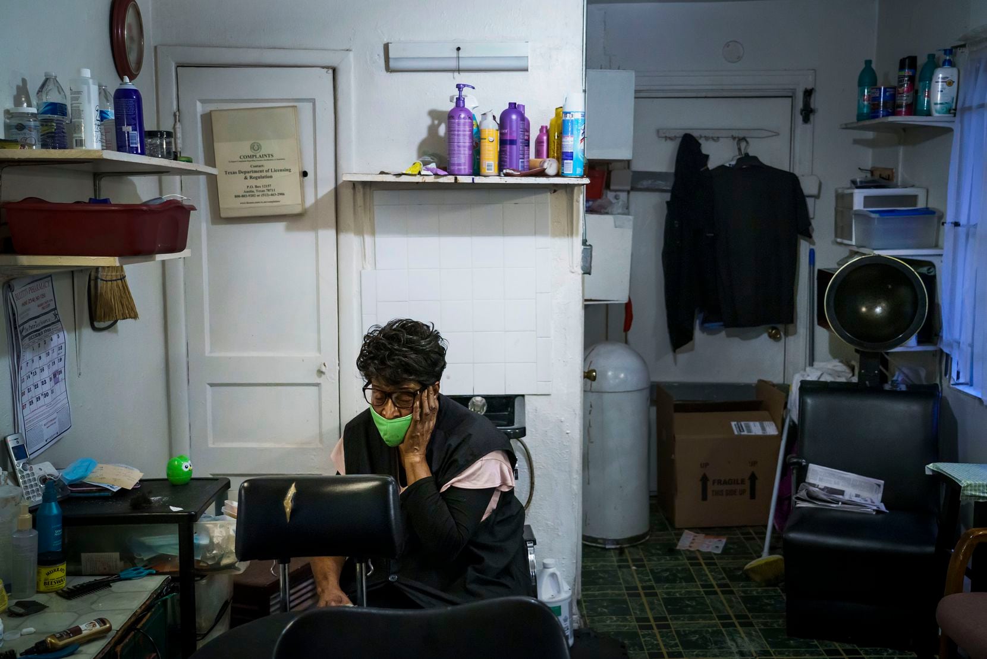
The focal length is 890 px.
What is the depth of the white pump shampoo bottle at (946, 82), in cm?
353.5
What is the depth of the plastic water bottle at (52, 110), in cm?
207.2
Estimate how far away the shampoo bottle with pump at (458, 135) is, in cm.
297.1
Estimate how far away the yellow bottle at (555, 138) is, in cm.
309.6
